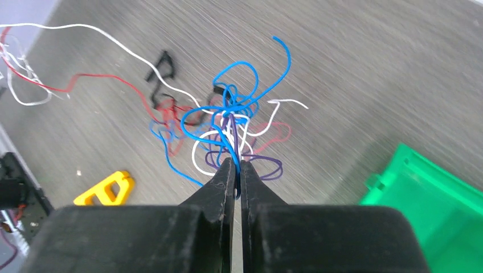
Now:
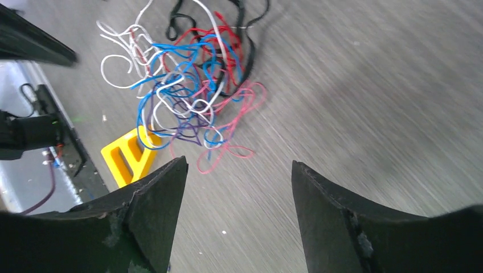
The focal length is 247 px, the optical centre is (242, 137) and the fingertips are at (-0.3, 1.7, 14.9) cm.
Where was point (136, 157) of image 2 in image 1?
[111, 199]
